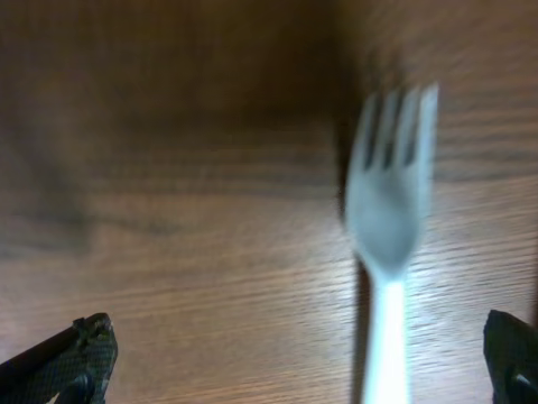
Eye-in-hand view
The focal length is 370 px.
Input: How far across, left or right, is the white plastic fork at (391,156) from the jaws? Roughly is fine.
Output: 3 cm to the right.
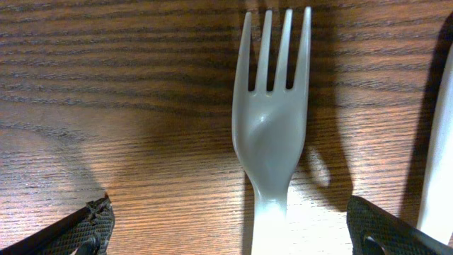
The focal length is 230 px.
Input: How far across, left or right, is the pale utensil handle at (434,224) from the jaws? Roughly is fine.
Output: 9 cm to the right.
